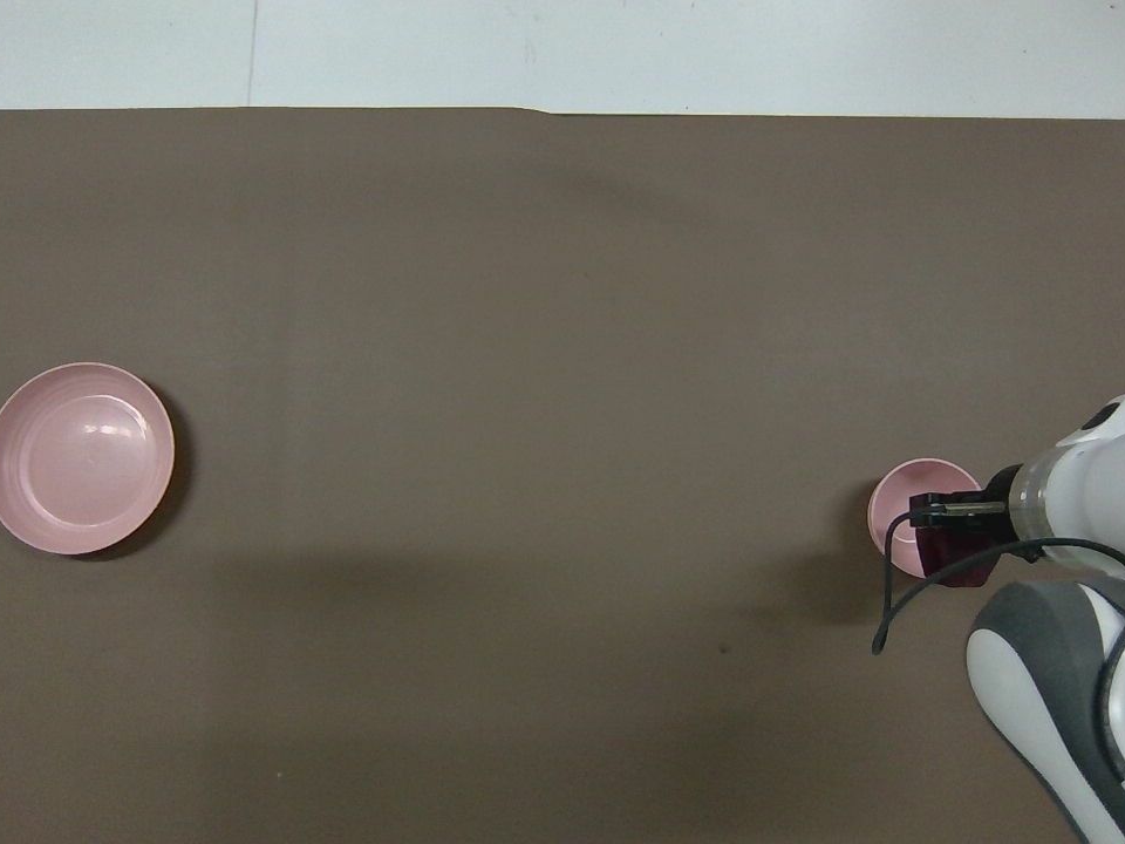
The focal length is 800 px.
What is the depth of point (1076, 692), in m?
0.42
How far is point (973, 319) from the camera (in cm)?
89.8
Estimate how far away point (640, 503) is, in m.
0.87
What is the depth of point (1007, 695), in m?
0.45
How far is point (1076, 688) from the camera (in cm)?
42.1
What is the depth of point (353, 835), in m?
0.82
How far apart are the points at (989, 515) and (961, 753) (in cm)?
35.6
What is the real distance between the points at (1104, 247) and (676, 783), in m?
0.76
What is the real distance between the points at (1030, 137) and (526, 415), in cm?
66.7
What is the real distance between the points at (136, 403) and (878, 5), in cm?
96.8
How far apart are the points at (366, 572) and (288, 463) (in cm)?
14.5
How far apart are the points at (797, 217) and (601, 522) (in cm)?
41.4
